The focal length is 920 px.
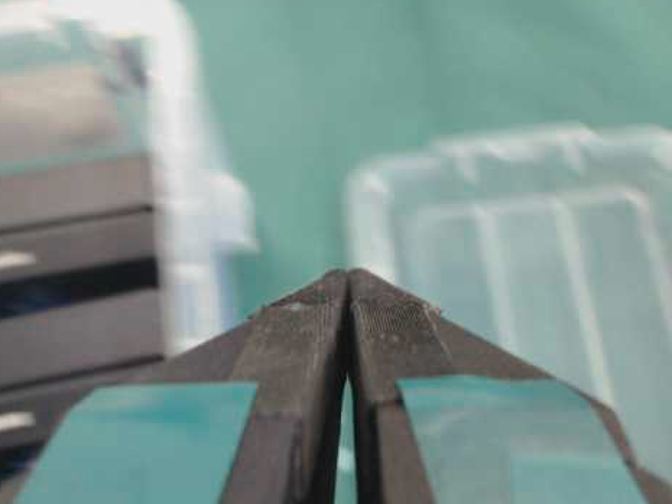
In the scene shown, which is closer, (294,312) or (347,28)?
(294,312)

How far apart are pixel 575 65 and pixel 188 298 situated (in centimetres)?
34.0

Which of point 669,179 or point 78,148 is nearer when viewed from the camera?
point 78,148

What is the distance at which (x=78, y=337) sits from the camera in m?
0.389

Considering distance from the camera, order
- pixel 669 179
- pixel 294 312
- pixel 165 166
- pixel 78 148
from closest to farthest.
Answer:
pixel 294 312 → pixel 165 166 → pixel 78 148 → pixel 669 179

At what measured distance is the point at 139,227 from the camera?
0.403 metres

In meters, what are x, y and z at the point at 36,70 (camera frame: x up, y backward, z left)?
(0.082, -0.413, 0.135)

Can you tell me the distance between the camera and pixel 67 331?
39.0cm

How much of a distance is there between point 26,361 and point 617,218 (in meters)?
0.323

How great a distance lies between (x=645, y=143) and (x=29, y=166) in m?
0.344

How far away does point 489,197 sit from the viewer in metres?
0.524

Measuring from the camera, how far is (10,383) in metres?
0.378

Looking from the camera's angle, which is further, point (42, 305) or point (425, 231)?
point (425, 231)

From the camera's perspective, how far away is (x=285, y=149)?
555 millimetres

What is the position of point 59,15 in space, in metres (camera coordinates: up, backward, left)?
(0.104, -0.402, 0.121)

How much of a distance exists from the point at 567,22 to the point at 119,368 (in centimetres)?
37.3

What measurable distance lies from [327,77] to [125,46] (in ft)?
0.636

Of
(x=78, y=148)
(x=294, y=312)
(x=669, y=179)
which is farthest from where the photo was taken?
(x=669, y=179)

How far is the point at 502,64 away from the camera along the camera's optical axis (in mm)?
577

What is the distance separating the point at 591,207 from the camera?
52.0cm

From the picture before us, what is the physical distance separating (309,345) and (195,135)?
28.4 centimetres

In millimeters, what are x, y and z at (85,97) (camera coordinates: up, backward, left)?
(72, -430, 117)

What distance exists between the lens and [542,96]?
56.4cm
